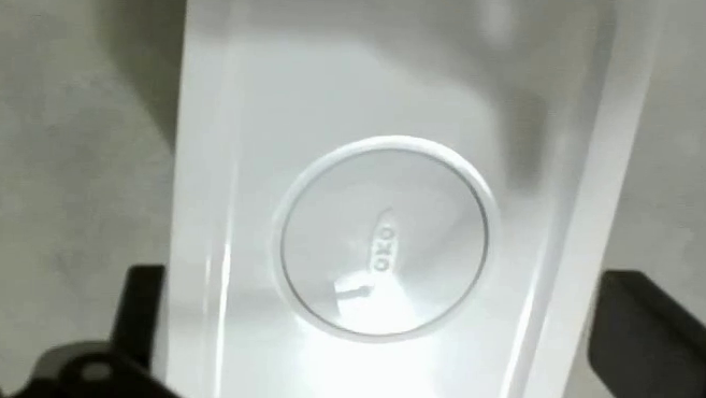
Range to the surface at (683, 55)?
Options: 71.4 centimeters | 36.0 centimeters
36.0 centimeters

Compute the depth of the surface at (22, 76) in camera coordinates.
Options: 32.8 centimeters | 66.5 centimeters
32.8 centimeters

is the surface at (686, 130) closer than 67 centimeters to the camera
Options: No | Yes
Yes

What's the depth to the surface at (72, 61)?
Options: 32.8 centimeters | 47.7 centimeters
32.8 centimeters

Q: distance between the surface at (34, 90) and the surface at (683, 55)?
Options: 4.7 centimeters | 28.0 centimeters | 15.5 centimeters | 8.6 centimeters
28.0 centimeters

The surface at (22, 76) from the surface at (686, 130), distance?
Options: 56.8 centimeters | 213.2 centimeters | 110.0 centimeters | 29.3 centimeters
29.3 centimeters

